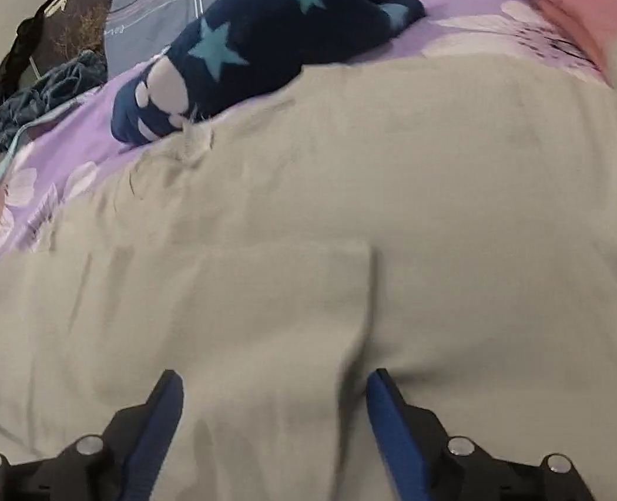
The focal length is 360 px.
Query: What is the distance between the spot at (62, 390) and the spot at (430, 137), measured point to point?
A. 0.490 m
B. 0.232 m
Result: B
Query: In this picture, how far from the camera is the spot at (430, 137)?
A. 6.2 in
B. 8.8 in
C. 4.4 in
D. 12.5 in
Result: A
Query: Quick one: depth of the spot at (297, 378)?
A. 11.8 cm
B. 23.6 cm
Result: A
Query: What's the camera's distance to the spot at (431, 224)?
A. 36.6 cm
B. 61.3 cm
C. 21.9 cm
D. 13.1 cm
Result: D
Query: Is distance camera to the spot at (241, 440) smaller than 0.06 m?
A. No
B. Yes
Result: A
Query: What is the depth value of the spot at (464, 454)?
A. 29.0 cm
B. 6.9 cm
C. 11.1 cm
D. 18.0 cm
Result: B
